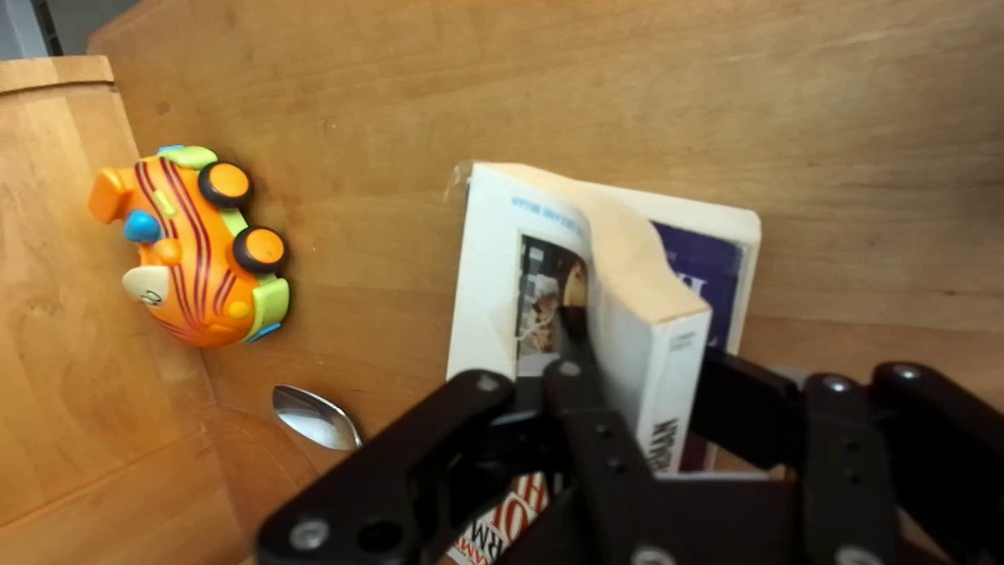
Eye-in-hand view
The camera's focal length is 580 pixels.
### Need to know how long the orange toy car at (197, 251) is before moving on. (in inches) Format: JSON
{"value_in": 4.6}

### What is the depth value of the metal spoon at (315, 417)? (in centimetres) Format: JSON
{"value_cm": 35.6}

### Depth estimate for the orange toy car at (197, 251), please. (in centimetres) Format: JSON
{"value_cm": 31.6}

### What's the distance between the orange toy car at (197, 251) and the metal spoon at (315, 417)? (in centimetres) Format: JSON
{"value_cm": 12.0}

